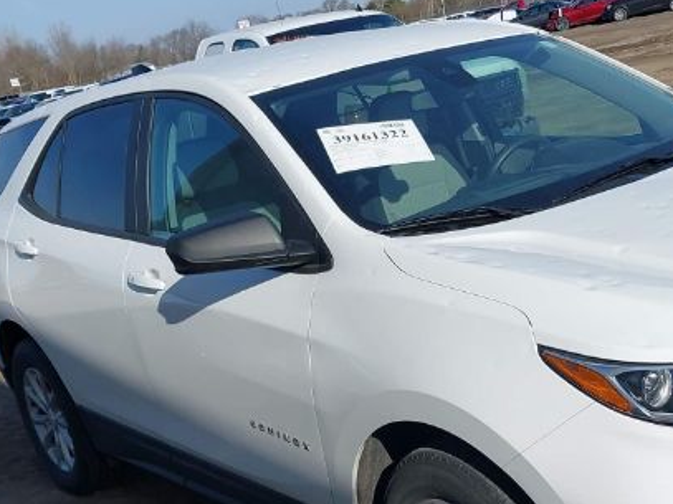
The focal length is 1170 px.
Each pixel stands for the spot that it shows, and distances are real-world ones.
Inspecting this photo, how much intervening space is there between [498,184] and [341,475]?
1015mm

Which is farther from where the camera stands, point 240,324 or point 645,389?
point 240,324

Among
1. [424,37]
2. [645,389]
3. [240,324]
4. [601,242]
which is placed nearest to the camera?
[645,389]

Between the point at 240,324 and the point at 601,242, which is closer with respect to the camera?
the point at 601,242

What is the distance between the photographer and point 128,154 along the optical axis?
453 cm

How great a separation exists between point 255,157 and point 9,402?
169 inches

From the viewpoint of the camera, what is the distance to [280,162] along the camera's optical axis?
3.65 meters

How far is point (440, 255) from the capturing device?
3124 mm

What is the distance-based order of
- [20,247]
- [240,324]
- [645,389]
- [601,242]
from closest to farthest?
1. [645,389]
2. [601,242]
3. [240,324]
4. [20,247]

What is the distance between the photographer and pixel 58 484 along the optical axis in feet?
18.4

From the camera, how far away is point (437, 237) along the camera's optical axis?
3263mm

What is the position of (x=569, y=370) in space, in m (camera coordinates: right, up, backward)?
(0.53, -0.27, -2.63)

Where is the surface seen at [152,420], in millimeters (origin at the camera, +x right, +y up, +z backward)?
(-680, -630, -4415)

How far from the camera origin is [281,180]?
11.9 ft

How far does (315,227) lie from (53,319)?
6.30ft

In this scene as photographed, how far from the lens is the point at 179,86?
4275mm

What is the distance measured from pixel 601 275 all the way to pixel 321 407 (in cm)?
96

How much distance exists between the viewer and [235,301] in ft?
12.1

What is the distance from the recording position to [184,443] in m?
4.25

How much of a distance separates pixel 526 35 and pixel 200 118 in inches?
53.8

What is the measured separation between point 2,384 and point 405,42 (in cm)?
469

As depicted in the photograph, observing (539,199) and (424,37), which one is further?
(424,37)

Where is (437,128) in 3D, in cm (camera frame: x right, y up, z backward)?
(33, 40, -385)
